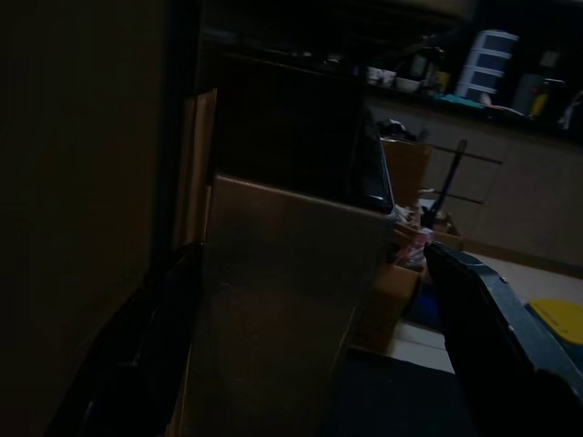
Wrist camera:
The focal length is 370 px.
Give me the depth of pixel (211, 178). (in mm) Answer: Roughly 98 mm from the viewpoint.
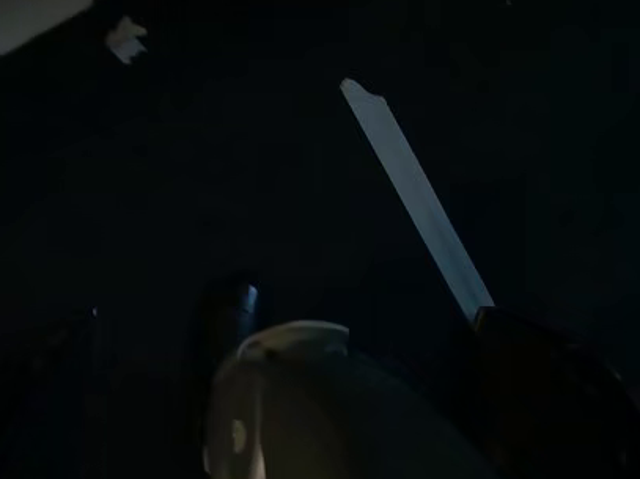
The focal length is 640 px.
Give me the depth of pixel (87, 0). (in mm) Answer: Roughly 565 mm from the viewpoint.
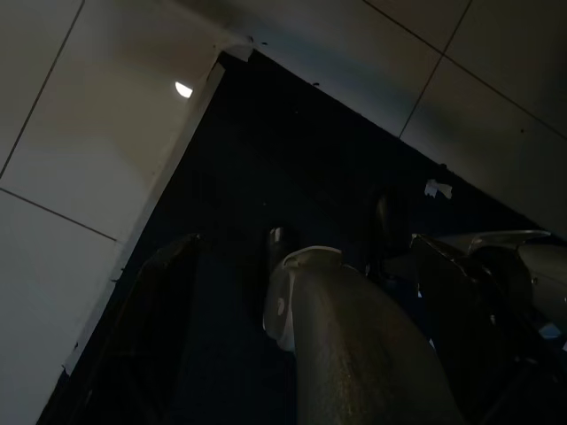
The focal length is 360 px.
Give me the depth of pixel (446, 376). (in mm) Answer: Roughly 88 mm from the viewpoint.
